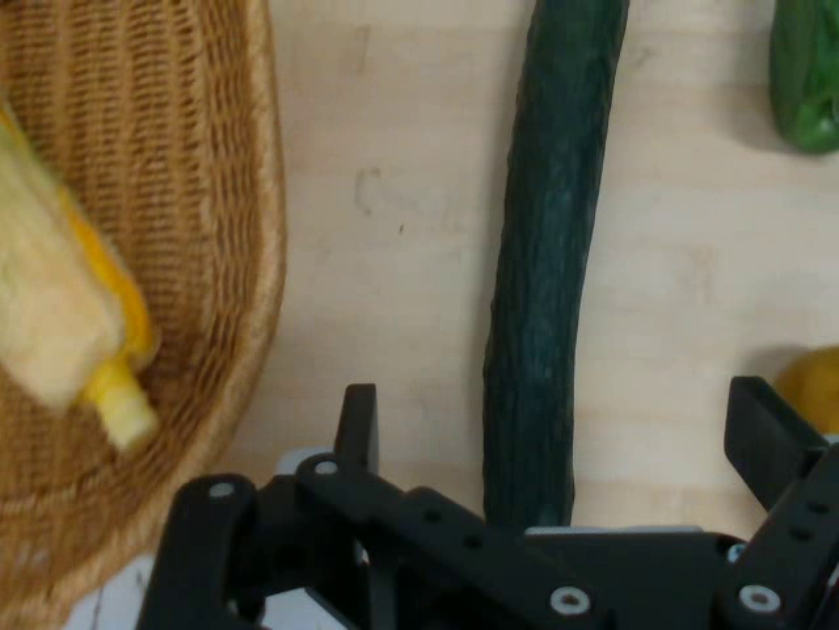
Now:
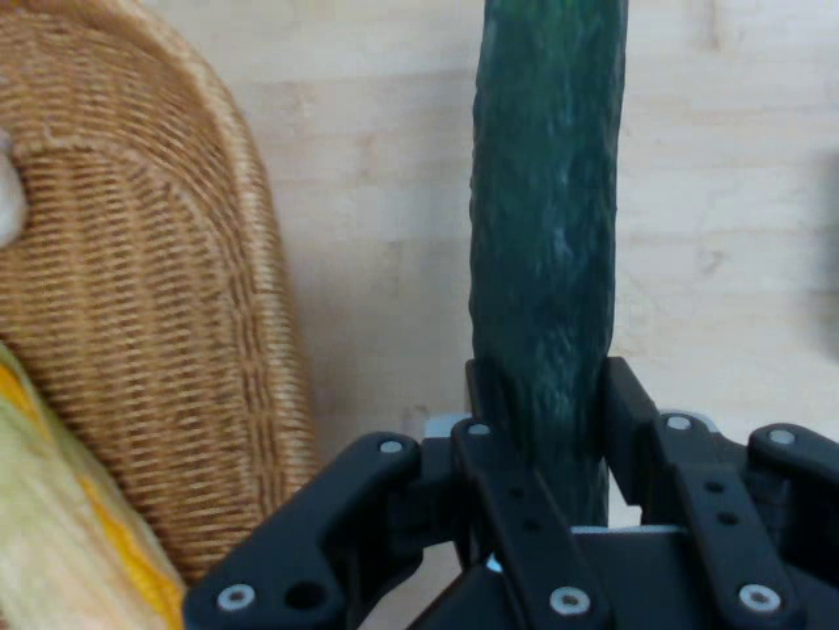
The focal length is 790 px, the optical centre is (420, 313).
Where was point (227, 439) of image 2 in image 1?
[191, 182]
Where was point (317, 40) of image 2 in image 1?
out of view
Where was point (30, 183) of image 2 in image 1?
out of view
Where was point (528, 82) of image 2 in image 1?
out of view
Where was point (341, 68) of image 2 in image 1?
out of view
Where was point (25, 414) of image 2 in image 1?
[4, 124]
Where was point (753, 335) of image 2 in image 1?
[671, 120]
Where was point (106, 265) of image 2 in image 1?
[89, 25]
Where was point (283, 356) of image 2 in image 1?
[257, 48]
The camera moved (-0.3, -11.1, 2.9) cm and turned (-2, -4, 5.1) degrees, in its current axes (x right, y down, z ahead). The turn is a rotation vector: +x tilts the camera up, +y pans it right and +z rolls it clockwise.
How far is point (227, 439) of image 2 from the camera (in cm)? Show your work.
Same point in image 1: (191, 182)
Lens distortion: small
Corrected for the turn = (191, 182) rotated by (2, 4, -5.1) degrees = (237, 174)
Shift in y = 174 − 439 = -265 px
Pixels from centre = 174 − 313 = -139 px
Depth = (focal length × move down − pixels from centre × move ahead) / shift = (790 × (-11.1) − (-139) × 2.9) / (-265) = (-8769 − (-403.1)) / (-265) = -8365.9 / (-265) = 31.6 cm
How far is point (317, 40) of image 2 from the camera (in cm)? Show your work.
Same point in image 1: out of view, so can't triangulate
Estimated depth ≈ 34.9 cm
